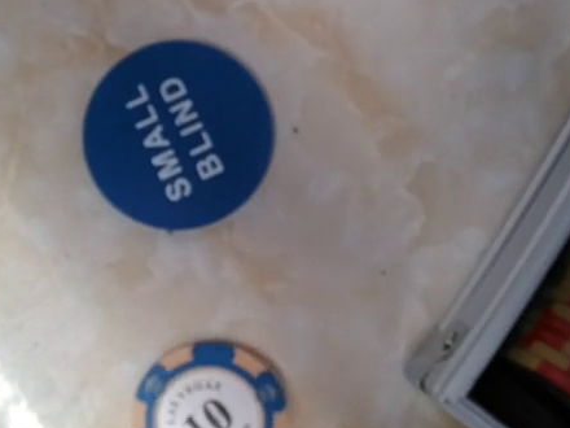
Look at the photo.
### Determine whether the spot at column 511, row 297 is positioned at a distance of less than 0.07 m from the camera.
no

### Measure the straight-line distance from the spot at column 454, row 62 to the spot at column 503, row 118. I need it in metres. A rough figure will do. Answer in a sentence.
As the crow flies, the spot at column 454, row 62 to the spot at column 503, row 118 is 0.02 m.

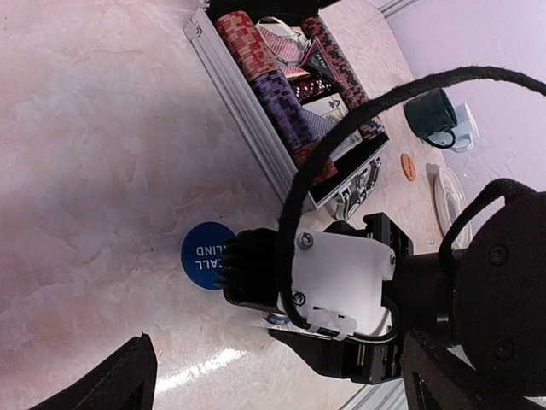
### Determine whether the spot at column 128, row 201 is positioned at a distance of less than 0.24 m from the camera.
yes

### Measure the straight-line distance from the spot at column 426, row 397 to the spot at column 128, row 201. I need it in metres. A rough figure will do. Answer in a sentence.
As the crow flies, the spot at column 426, row 397 to the spot at column 128, row 201 is 0.19 m.

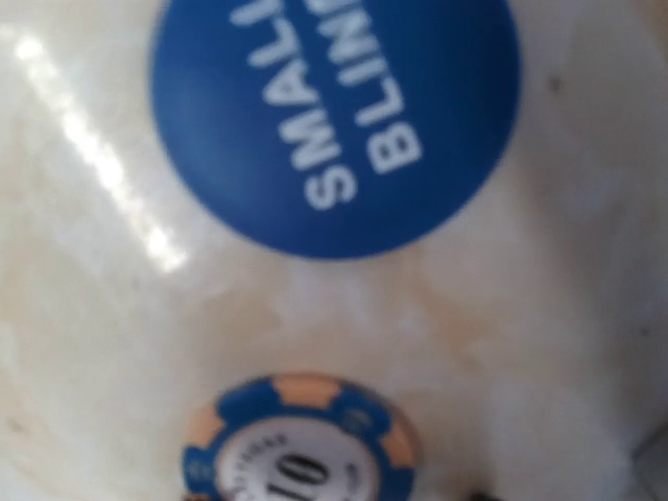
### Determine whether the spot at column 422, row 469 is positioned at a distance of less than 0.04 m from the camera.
no

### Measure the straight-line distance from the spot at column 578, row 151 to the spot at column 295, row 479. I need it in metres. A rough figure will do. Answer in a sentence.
As the crow flies, the spot at column 578, row 151 to the spot at column 295, row 479 is 0.07 m.

